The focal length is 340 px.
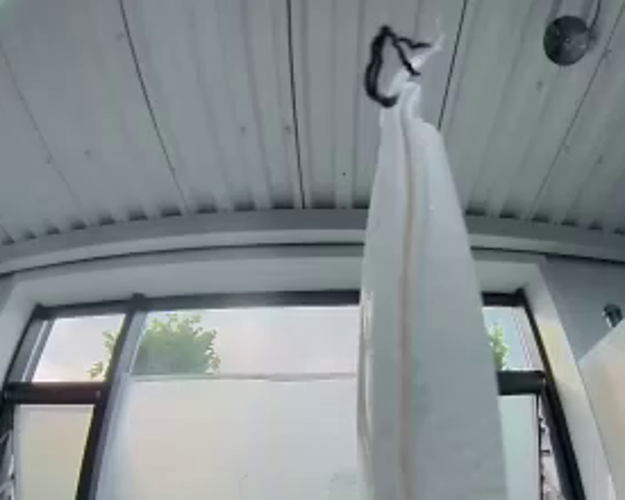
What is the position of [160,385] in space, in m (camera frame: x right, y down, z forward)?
(-0.883, 0.702, 1.811)

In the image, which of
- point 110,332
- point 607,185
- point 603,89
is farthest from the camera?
point 110,332

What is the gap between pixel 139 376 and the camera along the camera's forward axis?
186.0 cm

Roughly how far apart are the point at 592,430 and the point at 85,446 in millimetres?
2564

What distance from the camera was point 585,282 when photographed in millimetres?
1679

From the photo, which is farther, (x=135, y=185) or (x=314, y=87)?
(x=135, y=185)

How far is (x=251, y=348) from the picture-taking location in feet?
6.283

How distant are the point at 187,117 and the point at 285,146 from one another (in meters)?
0.496

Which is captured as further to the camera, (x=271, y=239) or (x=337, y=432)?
(x=271, y=239)

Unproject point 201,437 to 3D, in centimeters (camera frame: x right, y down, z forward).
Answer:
(-60.2, 89.7, 155.8)

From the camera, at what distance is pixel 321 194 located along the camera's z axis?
2014 millimetres

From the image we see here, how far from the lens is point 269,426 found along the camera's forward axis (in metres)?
1.558

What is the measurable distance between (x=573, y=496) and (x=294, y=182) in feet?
7.164

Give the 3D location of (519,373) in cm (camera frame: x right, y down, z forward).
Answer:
(110.3, 61.7, 152.9)

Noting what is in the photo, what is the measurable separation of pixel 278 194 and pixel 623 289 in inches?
86.51

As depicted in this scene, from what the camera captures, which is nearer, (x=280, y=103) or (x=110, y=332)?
(x=280, y=103)

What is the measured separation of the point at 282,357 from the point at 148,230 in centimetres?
110.3

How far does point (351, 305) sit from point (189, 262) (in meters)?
0.964

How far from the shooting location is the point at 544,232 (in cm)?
185.7

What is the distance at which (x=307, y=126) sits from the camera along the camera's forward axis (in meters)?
1.750

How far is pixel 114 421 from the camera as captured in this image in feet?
5.489

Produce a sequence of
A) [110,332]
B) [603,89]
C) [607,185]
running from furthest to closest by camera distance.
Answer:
[110,332] → [607,185] → [603,89]

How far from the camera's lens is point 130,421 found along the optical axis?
1669mm
